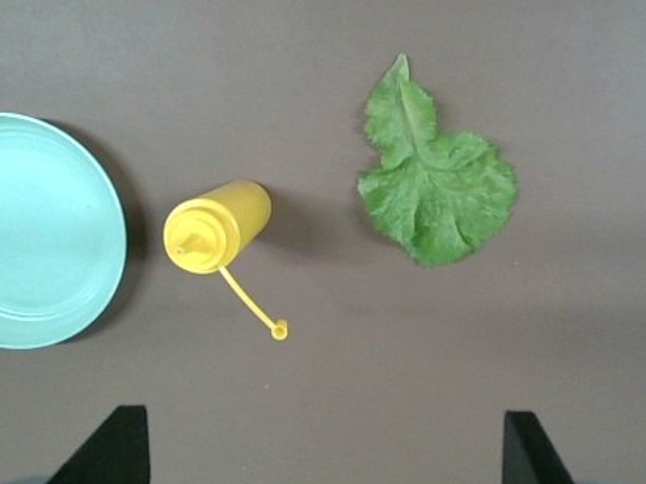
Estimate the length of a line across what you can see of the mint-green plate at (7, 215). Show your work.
Actual size ≈ 19.6 cm
Edge pixels: (7, 115), (7, 346)
Size in the image = 346 - 115 = 231 px
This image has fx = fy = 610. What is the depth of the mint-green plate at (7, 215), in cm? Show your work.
Depth = focal length × actual size / size in the image = 610 × 19.6 / 231 = 51.8 cm
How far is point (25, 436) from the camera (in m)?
0.550
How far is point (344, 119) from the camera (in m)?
0.500
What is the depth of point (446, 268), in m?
0.518
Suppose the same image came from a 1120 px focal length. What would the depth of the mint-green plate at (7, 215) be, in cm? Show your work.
Depth = focal length × actual size / size in the image = 1120 × 19.6 / 231 = 95.0 cm
